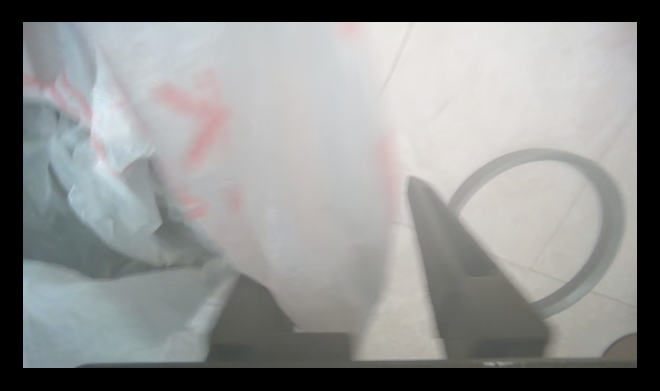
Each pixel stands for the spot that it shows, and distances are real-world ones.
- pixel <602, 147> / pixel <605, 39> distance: 12.2 cm
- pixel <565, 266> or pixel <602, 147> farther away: pixel <565, 266>
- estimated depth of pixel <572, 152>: 37.4 cm
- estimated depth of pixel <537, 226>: 41.4 cm
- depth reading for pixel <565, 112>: 35.0 cm
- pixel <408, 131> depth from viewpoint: 35.4 cm
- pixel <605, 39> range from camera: 32.5 cm
